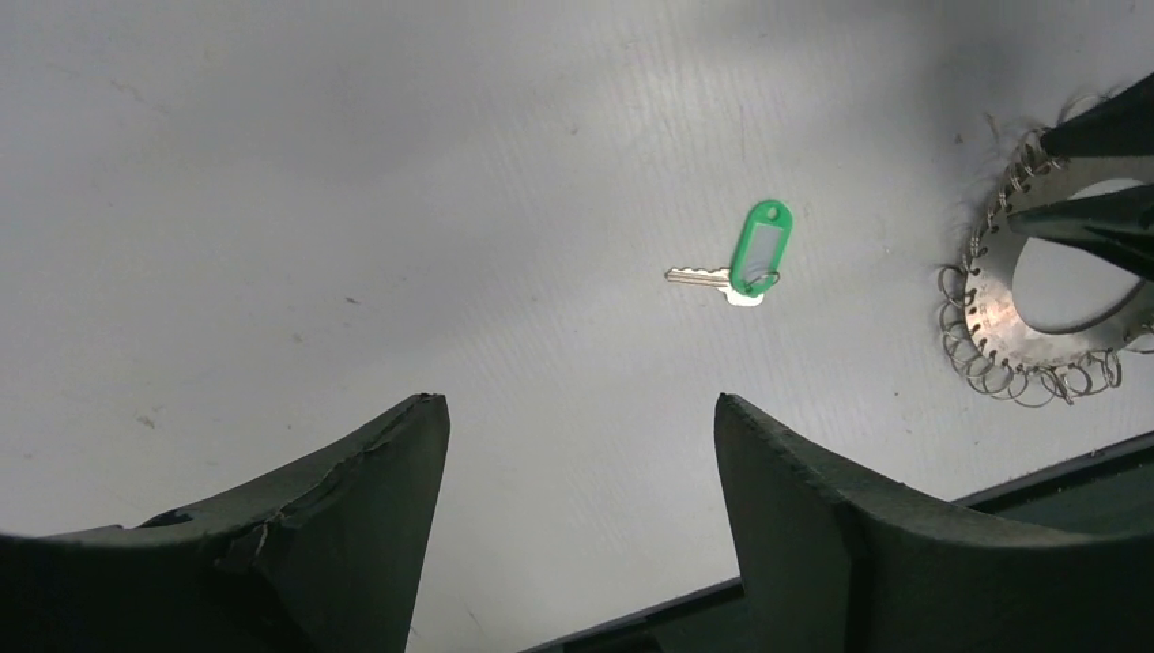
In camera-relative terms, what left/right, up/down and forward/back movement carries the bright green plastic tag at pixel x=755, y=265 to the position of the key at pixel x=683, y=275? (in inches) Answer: 1.4 inches left / 0.2 inches down / 0.0 inches forward.
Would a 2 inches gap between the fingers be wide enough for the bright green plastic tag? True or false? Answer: True.
